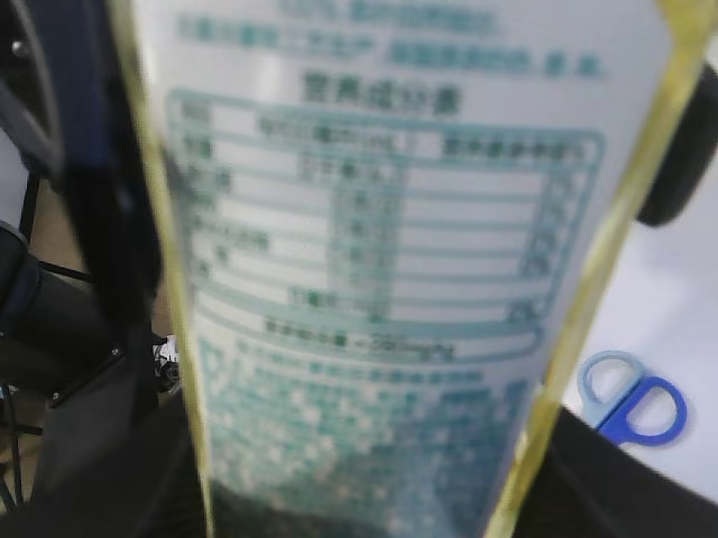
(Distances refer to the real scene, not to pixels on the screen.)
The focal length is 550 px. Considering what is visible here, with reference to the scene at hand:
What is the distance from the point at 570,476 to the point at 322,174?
52 millimetres

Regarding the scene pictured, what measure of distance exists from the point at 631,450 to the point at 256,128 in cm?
28.6

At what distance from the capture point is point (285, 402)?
61 millimetres

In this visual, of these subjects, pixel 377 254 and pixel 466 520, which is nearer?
pixel 377 254

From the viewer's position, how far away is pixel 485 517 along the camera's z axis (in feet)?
0.251

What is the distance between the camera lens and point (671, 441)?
0.865 ft

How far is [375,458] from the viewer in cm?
6.3

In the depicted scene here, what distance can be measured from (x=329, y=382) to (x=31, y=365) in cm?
49.0

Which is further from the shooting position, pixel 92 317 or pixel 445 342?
pixel 92 317

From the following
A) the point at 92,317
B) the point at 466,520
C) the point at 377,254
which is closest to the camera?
the point at 377,254

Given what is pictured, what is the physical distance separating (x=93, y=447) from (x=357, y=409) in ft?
1.526

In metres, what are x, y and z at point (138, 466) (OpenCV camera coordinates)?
(-0.030, 0.030, 0.075)

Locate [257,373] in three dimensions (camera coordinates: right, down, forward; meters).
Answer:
(-0.011, 0.014, 0.060)

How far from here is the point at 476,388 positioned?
0.061 m

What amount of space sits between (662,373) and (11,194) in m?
2.907

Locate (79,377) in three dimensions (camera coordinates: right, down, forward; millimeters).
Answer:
(-250, 115, 493)

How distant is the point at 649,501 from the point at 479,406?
0.024 meters

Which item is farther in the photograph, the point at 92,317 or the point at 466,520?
the point at 92,317

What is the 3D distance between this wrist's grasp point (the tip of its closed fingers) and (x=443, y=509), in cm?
5.3

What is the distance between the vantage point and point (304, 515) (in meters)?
0.069

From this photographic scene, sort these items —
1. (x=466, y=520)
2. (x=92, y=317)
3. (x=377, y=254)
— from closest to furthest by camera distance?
(x=377, y=254) → (x=466, y=520) → (x=92, y=317)

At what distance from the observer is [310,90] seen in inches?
1.79

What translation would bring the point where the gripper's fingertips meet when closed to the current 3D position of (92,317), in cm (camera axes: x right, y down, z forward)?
(-23.5, 3.6, 36.7)

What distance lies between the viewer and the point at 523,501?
0.082m

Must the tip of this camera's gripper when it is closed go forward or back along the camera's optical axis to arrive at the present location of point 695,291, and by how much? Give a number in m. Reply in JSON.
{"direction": "forward", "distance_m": 0.172}

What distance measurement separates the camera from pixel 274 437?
0.064 metres

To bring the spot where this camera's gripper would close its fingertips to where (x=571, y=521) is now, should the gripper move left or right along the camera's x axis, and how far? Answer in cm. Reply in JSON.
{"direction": "right", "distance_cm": 2.6}
